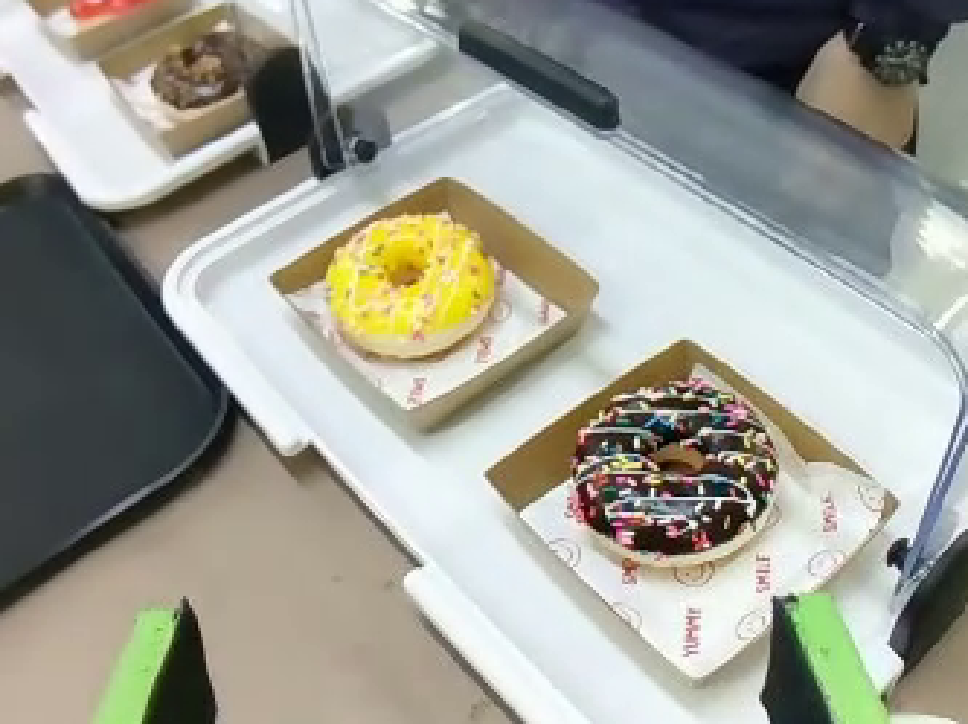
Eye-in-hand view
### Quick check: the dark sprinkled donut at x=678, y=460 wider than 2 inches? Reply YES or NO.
YES

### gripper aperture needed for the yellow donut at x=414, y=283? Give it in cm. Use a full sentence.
The real-world width of the yellow donut at x=414, y=283 is close to 9.0 centimetres.

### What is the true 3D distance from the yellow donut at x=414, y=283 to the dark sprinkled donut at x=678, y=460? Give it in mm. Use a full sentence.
The 3D distance between the yellow donut at x=414, y=283 and the dark sprinkled donut at x=678, y=460 comes to 182 millimetres.

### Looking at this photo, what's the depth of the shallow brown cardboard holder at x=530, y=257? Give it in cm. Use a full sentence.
The estimated depth of the shallow brown cardboard holder at x=530, y=257 from the camera is 59.2 centimetres.

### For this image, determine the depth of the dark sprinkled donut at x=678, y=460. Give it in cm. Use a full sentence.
In this image, the depth of the dark sprinkled donut at x=678, y=460 is roughly 46.0 centimetres.

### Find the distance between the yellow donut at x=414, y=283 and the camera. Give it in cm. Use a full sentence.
The estimated depth of the yellow donut at x=414, y=283 from the camera is 55.9 centimetres.

